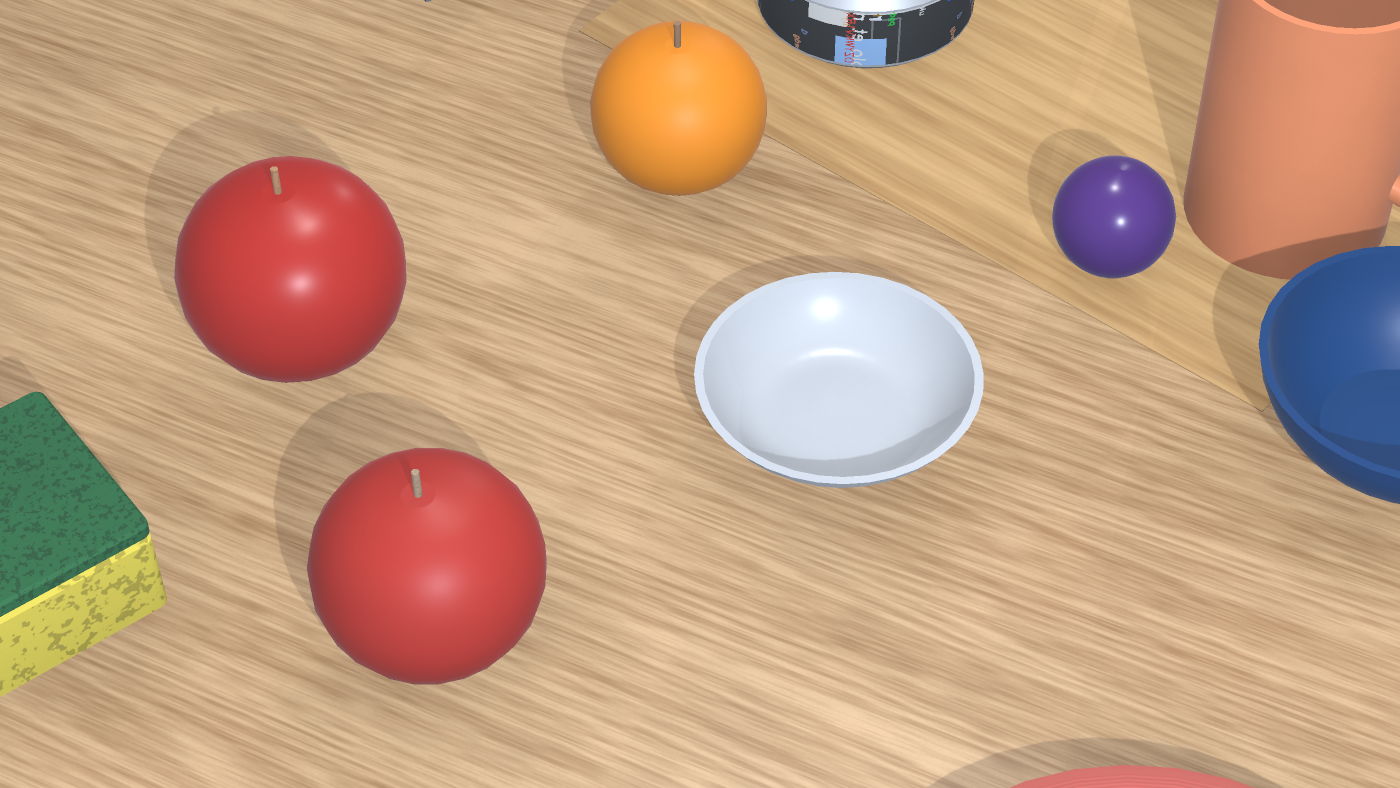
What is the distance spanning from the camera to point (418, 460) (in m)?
0.780

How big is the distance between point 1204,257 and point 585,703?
11.37 inches

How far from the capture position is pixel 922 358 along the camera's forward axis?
0.882 meters

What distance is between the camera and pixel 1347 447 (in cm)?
86.0

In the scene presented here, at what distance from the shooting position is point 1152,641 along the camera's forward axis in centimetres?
81.3

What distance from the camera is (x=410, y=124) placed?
978 millimetres

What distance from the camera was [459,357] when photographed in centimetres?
89.7

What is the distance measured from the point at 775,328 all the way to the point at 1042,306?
9.7 centimetres

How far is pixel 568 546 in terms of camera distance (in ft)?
2.756

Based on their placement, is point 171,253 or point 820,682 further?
point 171,253

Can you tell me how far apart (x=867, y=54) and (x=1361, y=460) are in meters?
0.271

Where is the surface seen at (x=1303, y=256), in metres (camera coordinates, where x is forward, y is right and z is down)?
(0.910, 0.211, -0.048)

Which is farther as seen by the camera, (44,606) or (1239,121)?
(1239,121)

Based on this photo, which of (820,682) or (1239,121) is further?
(1239,121)

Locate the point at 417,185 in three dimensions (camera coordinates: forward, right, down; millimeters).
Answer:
(956, -104, -77)

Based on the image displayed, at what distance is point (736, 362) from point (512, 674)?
0.461 feet

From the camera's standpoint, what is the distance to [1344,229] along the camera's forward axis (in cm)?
90.3
